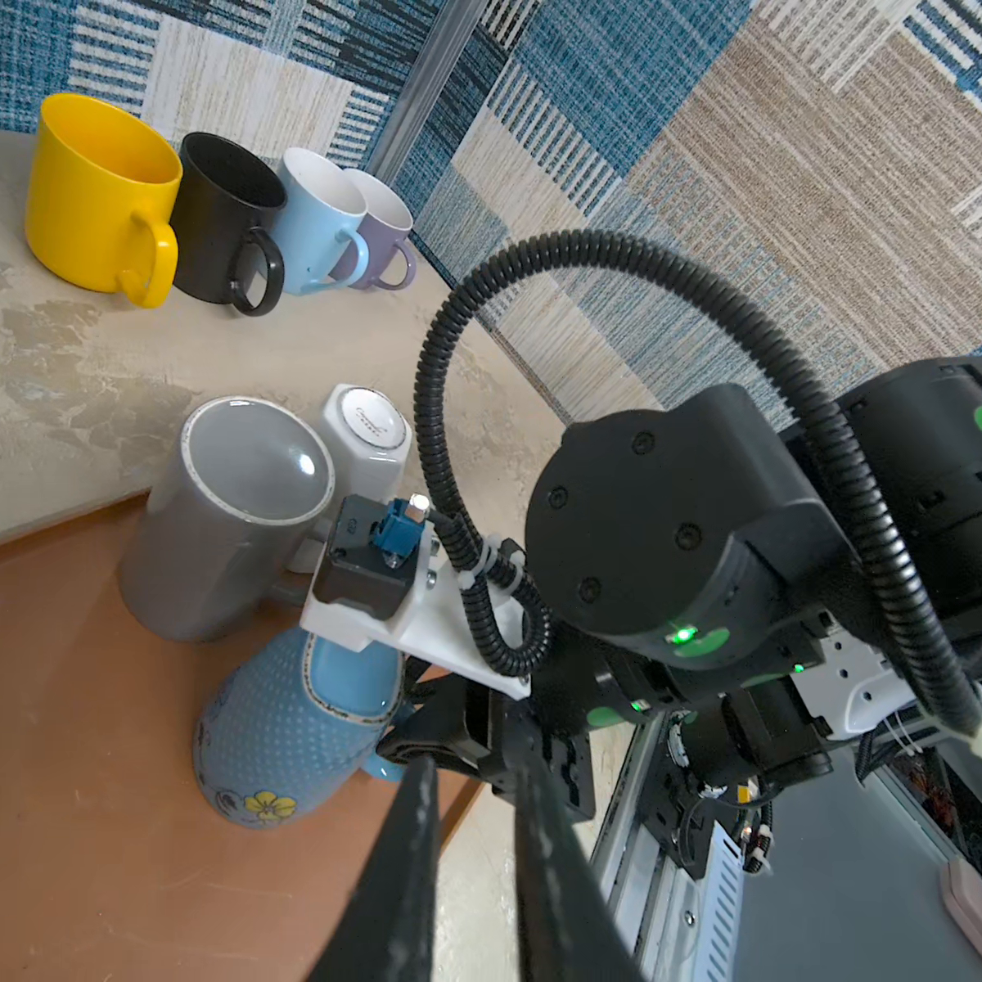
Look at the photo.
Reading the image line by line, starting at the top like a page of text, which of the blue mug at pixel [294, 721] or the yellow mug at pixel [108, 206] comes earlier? the yellow mug
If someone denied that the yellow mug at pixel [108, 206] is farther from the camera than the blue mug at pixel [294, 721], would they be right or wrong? wrong
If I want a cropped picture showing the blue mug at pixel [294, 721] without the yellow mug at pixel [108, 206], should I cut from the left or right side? left
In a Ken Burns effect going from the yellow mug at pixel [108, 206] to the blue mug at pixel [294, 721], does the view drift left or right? right
